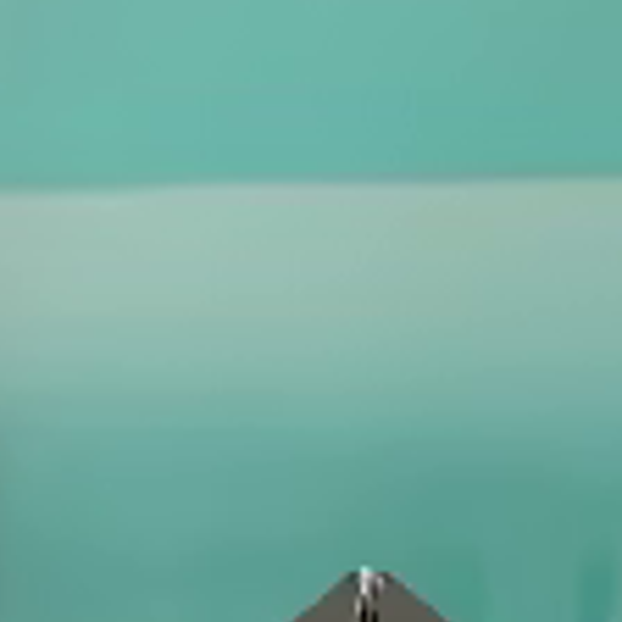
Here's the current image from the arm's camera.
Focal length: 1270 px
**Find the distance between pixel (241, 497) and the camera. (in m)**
0.60 m, roughly.

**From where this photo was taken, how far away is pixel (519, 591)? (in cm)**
It's roughly 55 cm from the lens.

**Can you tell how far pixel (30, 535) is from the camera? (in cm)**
61 cm from the camera.

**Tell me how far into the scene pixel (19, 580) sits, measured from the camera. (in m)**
The depth is 0.60 m.

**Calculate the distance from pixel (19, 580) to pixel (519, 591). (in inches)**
My estimate is 9 in.

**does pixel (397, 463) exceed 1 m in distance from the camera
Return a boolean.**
false

